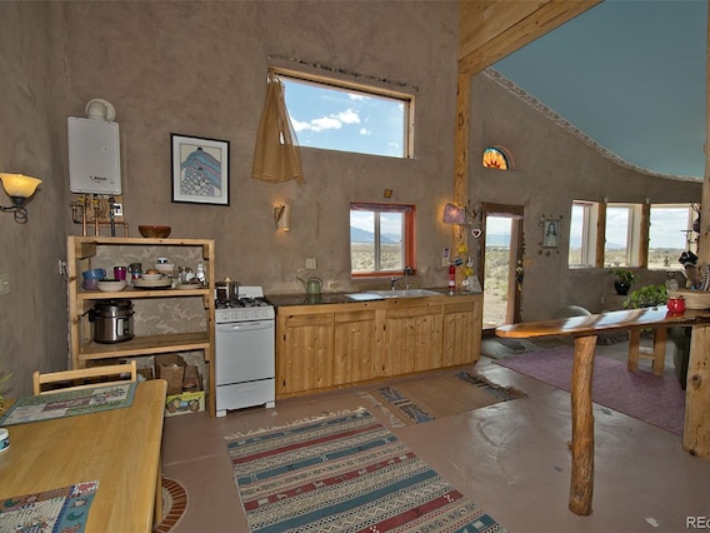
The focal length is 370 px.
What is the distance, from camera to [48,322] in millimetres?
2843

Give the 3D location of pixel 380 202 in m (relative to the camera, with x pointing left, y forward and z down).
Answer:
(-0.32, 4.59, -0.79)

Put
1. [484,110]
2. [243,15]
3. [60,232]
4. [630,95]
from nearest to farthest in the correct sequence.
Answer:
[60,232] < [243,15] < [630,95] < [484,110]

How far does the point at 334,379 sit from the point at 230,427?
104cm

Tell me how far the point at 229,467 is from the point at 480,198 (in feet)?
15.4

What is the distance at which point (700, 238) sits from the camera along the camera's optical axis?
2643 millimetres

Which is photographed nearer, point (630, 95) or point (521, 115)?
point (630, 95)

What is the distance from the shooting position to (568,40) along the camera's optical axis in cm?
408

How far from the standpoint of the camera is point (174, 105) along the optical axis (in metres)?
3.63

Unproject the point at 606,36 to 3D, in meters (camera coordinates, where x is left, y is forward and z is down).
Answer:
(-2.63, 3.83, -2.40)

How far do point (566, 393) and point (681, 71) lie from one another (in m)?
3.71

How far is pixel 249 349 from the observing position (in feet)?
11.0

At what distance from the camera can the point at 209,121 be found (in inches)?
148

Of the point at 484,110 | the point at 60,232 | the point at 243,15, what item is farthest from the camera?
the point at 484,110

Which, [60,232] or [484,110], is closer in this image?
[60,232]

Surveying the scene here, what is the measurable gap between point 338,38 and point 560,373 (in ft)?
15.2

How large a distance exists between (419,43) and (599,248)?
4.84 metres

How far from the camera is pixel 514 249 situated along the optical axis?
5.96 m

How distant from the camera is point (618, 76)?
4333 mm

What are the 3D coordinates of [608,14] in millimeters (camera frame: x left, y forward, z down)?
(-2447, 3539, -2432)

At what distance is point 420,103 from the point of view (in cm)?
477

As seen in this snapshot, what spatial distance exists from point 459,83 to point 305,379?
4.22m

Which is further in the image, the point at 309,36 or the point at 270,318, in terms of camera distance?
the point at 309,36
